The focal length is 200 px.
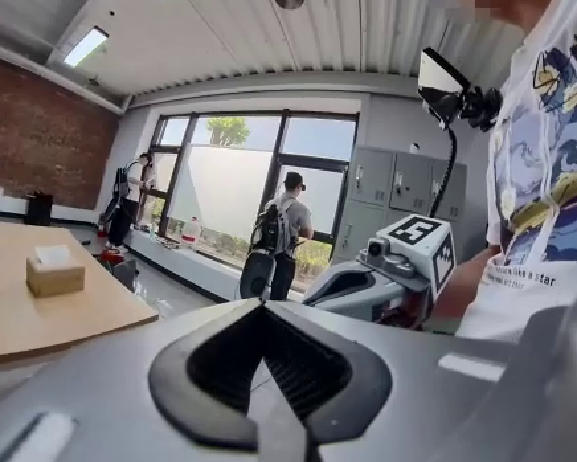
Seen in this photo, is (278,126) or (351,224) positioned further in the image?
(278,126)

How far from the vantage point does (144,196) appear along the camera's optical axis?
10.169 ft

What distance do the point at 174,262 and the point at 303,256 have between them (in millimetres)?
1725

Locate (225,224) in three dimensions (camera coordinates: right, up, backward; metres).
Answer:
(-0.852, 0.081, -2.625)

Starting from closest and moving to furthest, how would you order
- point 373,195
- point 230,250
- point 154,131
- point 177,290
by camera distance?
point 373,195 → point 177,290 → point 230,250 → point 154,131

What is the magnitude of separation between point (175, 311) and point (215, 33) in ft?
9.712

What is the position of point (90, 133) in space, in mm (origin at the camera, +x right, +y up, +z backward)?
(-3845, 1836, -2484)

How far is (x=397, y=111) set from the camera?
181.6 cm

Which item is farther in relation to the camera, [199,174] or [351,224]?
[199,174]

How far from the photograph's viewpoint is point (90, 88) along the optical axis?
209.9cm

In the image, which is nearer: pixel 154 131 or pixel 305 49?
pixel 305 49

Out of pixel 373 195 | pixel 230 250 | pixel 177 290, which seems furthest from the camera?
pixel 230 250

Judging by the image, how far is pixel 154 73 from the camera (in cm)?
208.8

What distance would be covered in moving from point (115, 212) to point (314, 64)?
3.496 meters

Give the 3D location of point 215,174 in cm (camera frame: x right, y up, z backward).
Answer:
(-106.5, 82.4, -269.3)

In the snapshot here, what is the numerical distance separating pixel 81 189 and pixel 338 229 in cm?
471.2

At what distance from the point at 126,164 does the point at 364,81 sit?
4038 mm

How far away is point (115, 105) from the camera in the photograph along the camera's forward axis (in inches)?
101.80

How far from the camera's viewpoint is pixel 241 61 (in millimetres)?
1857

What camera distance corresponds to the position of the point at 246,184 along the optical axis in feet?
8.352

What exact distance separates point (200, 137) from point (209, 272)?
2.148 meters

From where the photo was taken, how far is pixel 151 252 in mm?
2560

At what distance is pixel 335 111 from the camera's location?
2.262 meters
